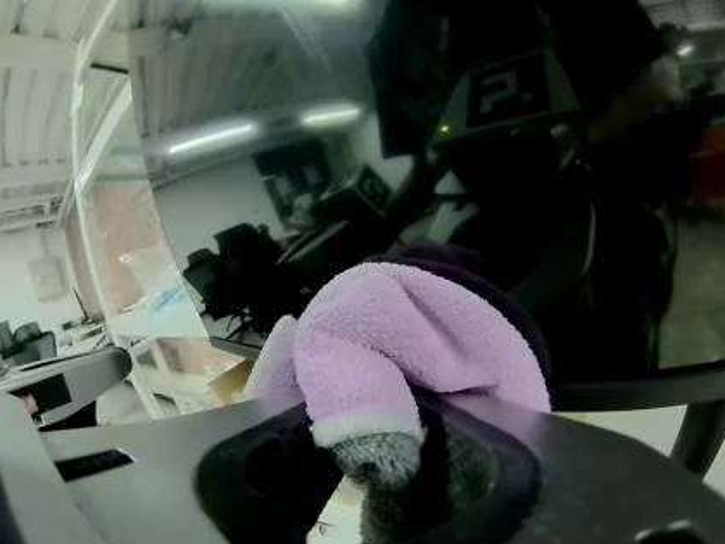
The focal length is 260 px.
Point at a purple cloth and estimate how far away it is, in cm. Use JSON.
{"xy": [387, 330], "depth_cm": 8.0}
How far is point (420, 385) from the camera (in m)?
0.08
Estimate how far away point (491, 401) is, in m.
0.08
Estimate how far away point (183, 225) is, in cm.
19.7
